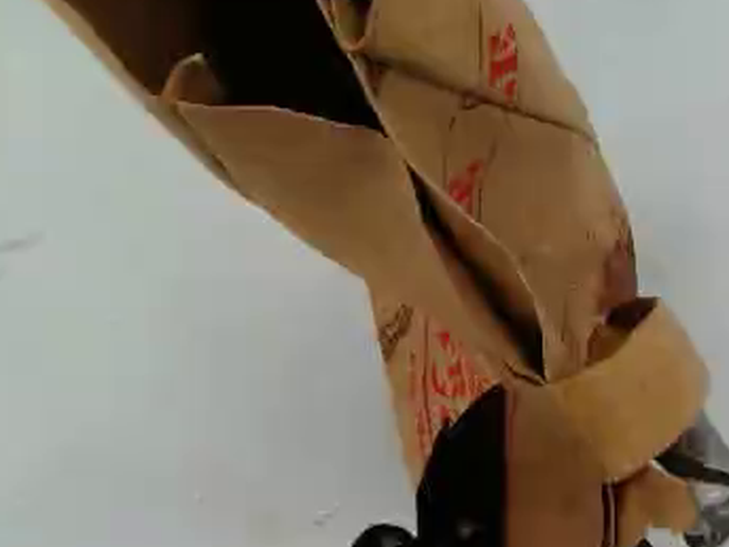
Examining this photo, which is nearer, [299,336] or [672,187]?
[672,187]

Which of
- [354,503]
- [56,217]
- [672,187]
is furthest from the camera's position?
[56,217]

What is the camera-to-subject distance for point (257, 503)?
50.2 cm

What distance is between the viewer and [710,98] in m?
0.38

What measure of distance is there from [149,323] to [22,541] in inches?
10.55

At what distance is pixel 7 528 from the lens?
1.896 feet

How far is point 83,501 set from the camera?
553mm

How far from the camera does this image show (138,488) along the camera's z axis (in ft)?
1.76

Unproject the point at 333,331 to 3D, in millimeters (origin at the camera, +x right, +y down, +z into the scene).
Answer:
(-26, 53, 476)

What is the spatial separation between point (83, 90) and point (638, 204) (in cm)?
49.3

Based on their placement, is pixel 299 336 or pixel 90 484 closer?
pixel 299 336

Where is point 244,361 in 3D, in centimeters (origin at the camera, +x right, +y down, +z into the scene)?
(-10.5, 8.2, 50.1)

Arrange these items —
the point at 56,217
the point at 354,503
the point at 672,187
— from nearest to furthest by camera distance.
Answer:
the point at 672,187 < the point at 354,503 < the point at 56,217

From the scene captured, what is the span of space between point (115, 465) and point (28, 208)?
9.72 inches

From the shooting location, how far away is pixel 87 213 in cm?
53.7

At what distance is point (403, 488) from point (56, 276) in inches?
14.62

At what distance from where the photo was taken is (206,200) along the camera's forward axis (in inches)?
19.88

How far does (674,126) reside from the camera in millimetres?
390

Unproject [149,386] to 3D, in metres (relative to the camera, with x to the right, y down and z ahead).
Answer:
(-0.192, 0.108, 0.528)

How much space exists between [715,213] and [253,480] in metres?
0.49

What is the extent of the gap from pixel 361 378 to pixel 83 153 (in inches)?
12.33

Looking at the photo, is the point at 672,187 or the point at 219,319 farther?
the point at 219,319

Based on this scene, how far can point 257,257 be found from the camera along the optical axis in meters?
0.49
